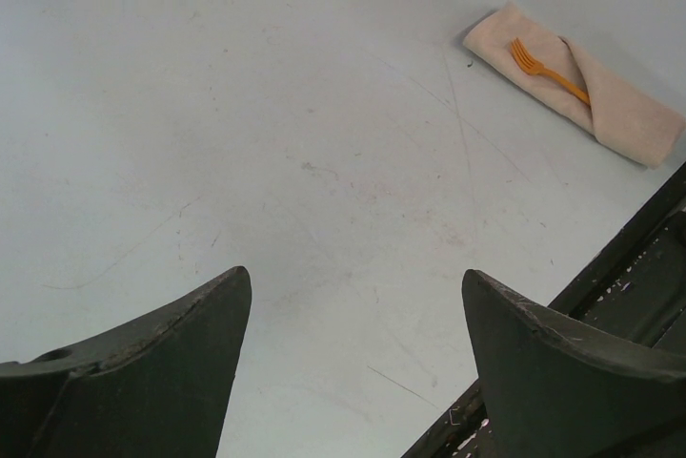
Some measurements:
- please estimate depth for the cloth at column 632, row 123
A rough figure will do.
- Approx. 44 cm
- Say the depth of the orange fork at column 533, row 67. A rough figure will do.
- Approx. 47 cm
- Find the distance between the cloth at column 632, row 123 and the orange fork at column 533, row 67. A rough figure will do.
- Approx. 12 cm
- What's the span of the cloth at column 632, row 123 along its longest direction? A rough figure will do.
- Approx. 25 cm
